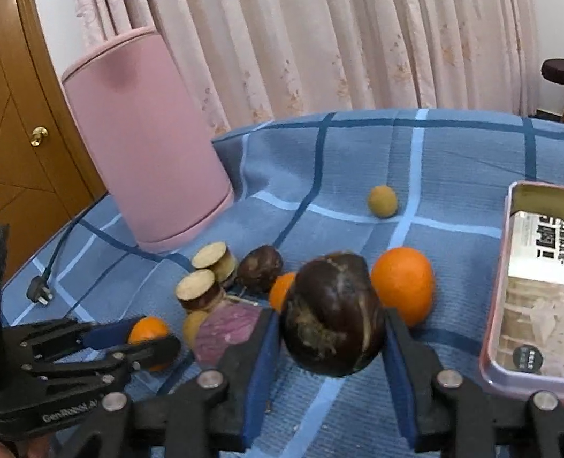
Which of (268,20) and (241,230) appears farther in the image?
(268,20)

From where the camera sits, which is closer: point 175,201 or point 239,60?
point 175,201

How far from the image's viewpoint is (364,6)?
1.06 m

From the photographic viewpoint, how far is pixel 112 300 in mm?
303

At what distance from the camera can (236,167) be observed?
1.312 feet

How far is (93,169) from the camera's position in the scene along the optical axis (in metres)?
0.99

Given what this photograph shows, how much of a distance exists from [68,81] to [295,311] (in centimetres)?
32.1

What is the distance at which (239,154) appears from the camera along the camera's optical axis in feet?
1.30

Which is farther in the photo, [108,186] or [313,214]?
[108,186]

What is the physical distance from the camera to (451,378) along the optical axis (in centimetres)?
6.9

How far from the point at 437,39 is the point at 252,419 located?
163.2 cm

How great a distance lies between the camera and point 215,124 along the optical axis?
3.343 feet

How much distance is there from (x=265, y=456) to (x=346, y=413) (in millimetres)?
49

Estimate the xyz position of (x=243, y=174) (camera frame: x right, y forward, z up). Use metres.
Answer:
(-0.047, 0.390, 0.065)

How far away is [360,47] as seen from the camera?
3.676ft

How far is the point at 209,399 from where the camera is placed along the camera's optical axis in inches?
2.80

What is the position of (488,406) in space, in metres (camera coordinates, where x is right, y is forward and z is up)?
(0.047, 0.057, -0.042)

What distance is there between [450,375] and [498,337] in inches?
4.36

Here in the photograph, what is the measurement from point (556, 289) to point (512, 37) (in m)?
2.15

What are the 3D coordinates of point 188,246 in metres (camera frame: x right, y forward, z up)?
(-0.093, 0.313, -0.017)

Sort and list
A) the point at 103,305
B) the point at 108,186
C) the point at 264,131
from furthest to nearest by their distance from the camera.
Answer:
the point at 264,131
the point at 108,186
the point at 103,305

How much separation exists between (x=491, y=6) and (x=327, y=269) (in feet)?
6.91

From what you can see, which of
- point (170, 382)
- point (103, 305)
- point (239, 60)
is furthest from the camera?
point (239, 60)
